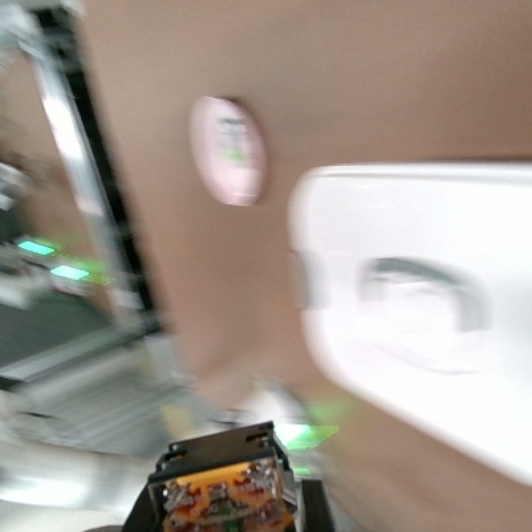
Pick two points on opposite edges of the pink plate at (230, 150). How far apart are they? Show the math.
Physical size ≈ 19.6 cm
Opposite edges: (228, 98), (228, 204)
Apparent size = 204 - 98 = 106 px
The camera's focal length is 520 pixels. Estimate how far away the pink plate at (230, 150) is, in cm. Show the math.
Depth = focal length * physical size / apparent size = 520 * 19.6 / 106 = 96.2 cm
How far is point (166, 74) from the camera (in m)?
1.01
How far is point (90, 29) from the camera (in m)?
1.27
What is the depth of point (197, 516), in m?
0.12
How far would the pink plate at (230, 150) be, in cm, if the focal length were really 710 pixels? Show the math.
Depth = focal length * physical size / apparent size = 710 * 19.6 / 106 = 131.3 cm
